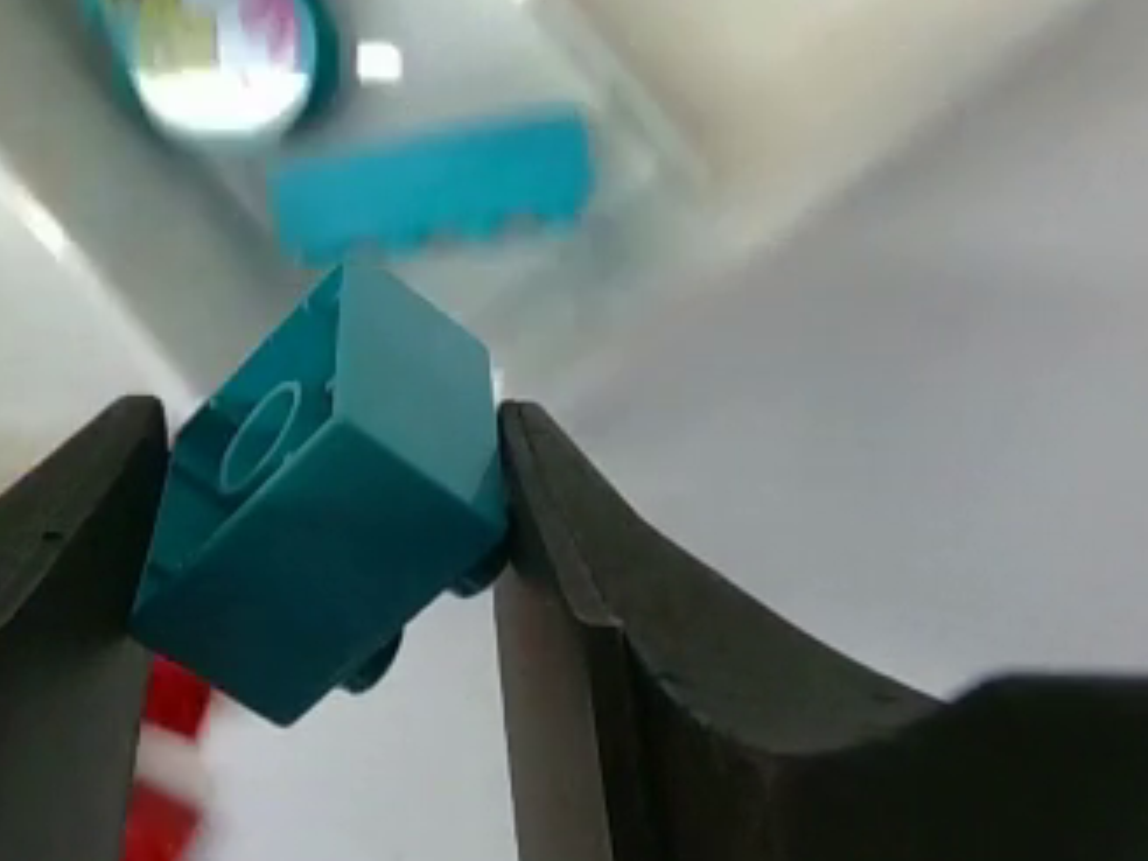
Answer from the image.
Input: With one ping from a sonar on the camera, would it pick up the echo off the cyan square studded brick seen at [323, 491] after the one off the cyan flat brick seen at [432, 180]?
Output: no
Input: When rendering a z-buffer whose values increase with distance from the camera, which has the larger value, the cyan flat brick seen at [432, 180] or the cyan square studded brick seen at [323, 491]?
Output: the cyan flat brick
